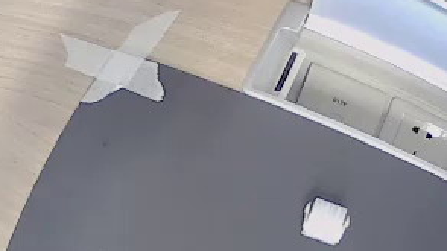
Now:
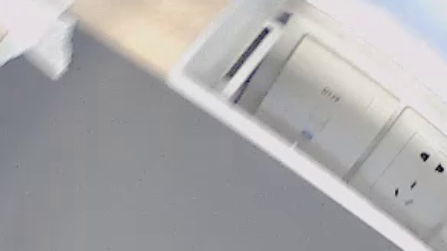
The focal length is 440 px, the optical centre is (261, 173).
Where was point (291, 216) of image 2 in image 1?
[345, 159]
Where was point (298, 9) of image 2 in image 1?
[305, 45]
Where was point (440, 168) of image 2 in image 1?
[429, 135]
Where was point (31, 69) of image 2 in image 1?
[135, 96]
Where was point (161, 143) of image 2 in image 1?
[251, 130]
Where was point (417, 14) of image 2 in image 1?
[387, 22]
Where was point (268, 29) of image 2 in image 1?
[296, 53]
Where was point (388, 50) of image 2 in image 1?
[374, 53]
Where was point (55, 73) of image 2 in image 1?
[157, 97]
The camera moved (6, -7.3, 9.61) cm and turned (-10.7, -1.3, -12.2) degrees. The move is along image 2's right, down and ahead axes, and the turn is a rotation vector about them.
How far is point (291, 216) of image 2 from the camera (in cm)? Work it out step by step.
Match in image 1: (345, 159)
Lens distortion: small
Without the rotation = (345, 159) rotated by (10.7, 1.3, 12.2) degrees = (367, 96)
Shift in y = 96 − 216 = -120 px
Pixels from centre = 96 − 173 = -77 px
Depth = (focal length × move down − pixels from centre × move ahead) / shift = (440 × (-7.3) − (-77) × 9.61) / (-120) = (-3212 − (-739.97)) / (-120) = -2472.03 / (-120) = 20.6 cm
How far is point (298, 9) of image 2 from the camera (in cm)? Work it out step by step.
Match in image 1: (305, 45)
Lens distortion: too large to triangulate
Depth ≈ 30.1 cm
